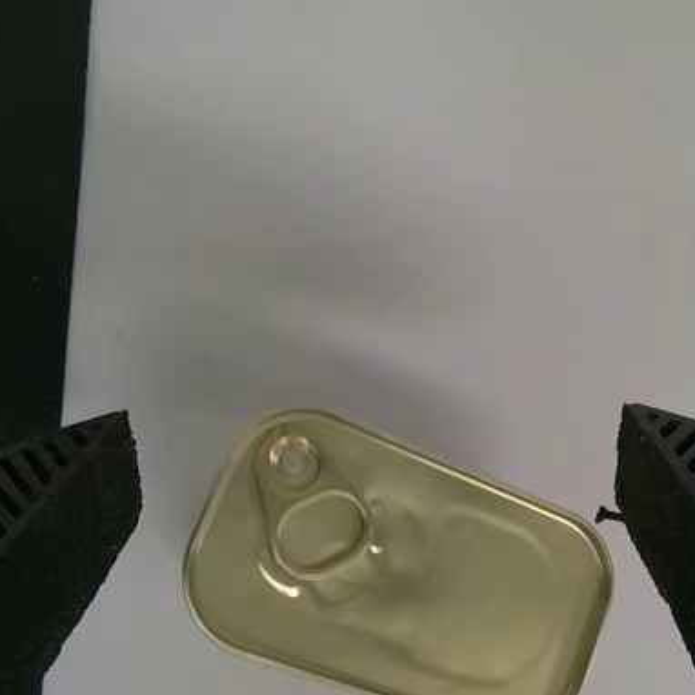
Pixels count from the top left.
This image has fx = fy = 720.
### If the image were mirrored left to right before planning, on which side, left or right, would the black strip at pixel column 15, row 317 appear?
right

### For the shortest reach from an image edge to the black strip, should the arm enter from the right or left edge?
left

